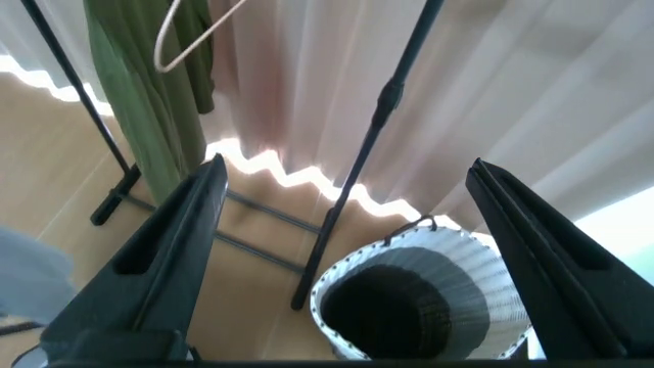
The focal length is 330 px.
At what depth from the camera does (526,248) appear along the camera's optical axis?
0.448 feet

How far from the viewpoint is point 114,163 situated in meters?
1.125

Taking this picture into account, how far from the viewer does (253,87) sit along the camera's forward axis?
39.51 inches

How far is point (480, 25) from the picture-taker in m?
0.698

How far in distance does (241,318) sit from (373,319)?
1.316 ft

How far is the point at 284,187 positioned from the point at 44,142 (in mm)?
833

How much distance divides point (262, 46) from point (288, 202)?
0.528 metres

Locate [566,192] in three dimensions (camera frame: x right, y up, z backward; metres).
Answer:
(0.689, -0.024, -0.934)

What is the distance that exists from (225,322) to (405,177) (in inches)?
29.48

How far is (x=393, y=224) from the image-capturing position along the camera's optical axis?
4.004 ft

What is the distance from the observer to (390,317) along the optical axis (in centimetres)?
103.1

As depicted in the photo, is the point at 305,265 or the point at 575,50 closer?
the point at 575,50

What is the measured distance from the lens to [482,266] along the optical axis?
2.644 ft

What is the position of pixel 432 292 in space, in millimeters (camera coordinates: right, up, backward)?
(325, -328, -995)

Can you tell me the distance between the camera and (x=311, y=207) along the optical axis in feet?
3.884

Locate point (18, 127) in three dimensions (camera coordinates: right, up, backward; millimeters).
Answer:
(-1056, 197, -1124)

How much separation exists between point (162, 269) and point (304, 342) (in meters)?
0.976

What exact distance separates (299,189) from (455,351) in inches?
27.25

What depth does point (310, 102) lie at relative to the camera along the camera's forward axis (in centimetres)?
101.7

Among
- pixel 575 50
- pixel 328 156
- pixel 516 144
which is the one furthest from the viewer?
pixel 328 156

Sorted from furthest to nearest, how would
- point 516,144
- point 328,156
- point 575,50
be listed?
point 328,156 > point 516,144 > point 575,50

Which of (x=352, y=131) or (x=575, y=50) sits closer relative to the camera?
(x=575, y=50)

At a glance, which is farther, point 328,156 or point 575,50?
point 328,156
